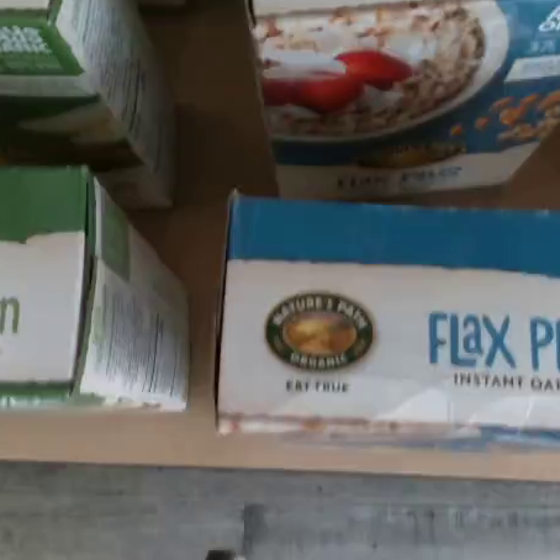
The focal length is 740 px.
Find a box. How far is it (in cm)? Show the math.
Location: (32, 301)
Edge pixels: (38, 168), (38, 406)
Apparent size = 406 - 168 = 238 px
Physical size ≈ 6.6 cm
Depth = focal length · physical size / apparent size = 740 · 6.6 / 238 = 20.5 cm
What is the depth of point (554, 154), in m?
0.421
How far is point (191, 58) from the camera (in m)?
0.433
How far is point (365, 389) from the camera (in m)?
0.195
